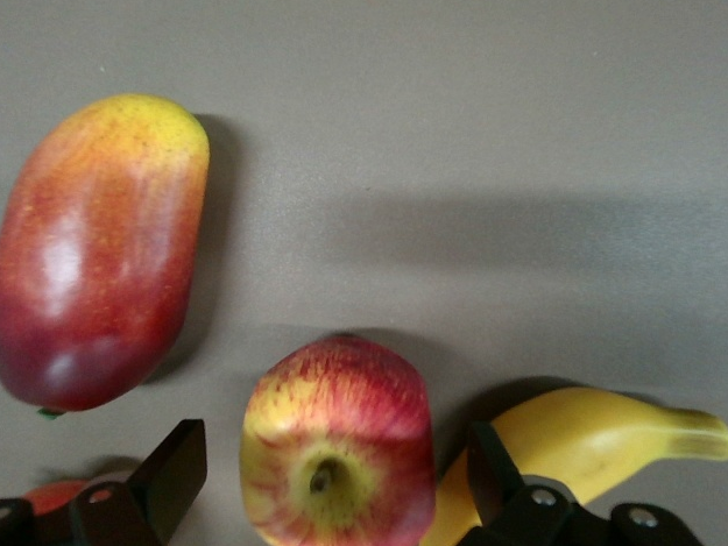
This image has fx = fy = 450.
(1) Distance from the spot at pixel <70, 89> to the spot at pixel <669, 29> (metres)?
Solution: Somewhere around 0.24 m.
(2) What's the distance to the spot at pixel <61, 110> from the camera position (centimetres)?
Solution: The depth is 19 cm.
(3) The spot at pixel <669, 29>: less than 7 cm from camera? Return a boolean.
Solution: false
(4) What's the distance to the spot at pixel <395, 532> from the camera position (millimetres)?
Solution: The depth is 131 mm.
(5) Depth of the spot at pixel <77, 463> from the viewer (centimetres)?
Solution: The camera is 21 cm from the spot at pixel <77, 463>.
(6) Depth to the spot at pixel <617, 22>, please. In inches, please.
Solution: Its depth is about 7 in.
